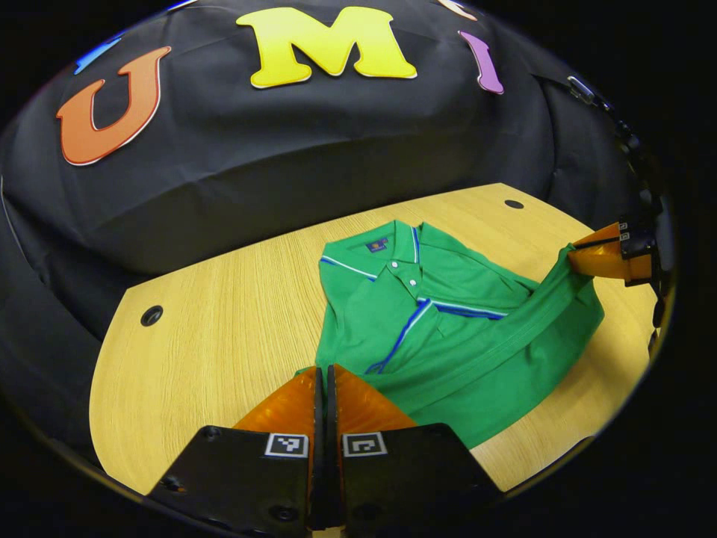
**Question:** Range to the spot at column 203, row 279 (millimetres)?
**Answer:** 356 millimeters

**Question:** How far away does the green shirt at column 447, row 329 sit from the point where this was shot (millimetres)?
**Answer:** 244 millimeters

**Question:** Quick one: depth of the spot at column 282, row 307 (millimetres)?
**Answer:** 296 millimeters

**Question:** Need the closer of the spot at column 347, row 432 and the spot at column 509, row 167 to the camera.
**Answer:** The spot at column 347, row 432

